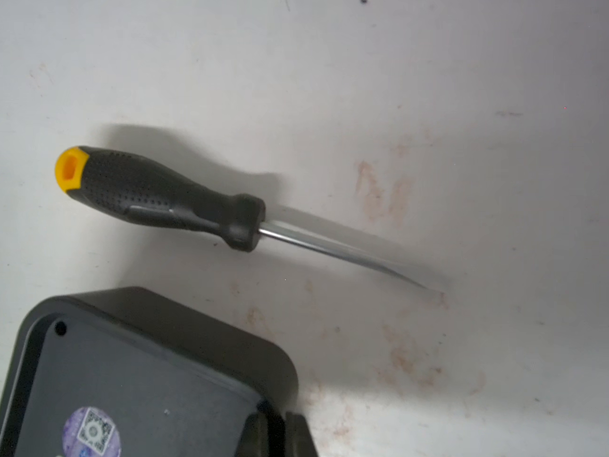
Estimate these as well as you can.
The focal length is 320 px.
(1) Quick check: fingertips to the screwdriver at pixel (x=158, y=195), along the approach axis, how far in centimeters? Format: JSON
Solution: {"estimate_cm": 5.1}
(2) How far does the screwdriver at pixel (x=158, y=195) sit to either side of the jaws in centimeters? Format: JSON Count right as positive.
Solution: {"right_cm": -4.2}
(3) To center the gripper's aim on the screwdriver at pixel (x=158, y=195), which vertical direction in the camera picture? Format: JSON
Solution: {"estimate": "up"}
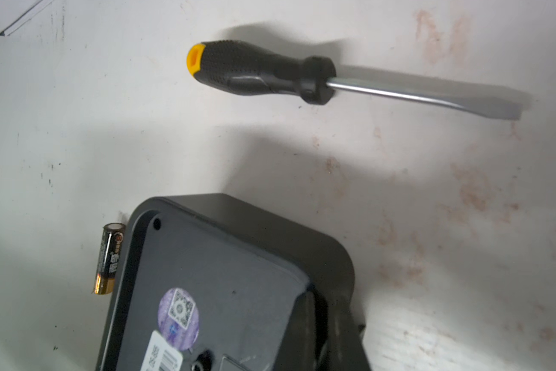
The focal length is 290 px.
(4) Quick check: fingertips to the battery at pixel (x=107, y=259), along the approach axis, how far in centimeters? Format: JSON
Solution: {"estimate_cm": 8.7}
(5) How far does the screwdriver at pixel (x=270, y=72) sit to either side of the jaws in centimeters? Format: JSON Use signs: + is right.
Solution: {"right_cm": -2.1}
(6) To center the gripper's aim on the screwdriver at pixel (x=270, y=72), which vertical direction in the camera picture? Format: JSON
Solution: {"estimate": "up"}
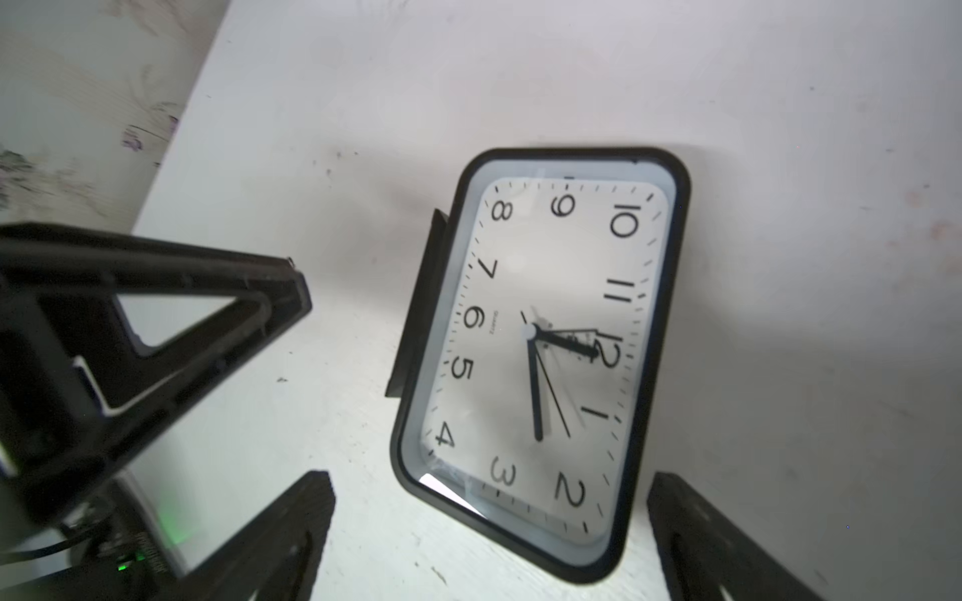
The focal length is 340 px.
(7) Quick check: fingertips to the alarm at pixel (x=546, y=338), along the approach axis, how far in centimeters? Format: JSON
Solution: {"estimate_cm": 5.5}
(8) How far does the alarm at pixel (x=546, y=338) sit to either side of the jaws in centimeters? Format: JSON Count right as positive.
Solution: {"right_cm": 2.5}
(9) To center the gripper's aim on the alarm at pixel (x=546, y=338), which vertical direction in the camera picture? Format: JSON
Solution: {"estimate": "up"}
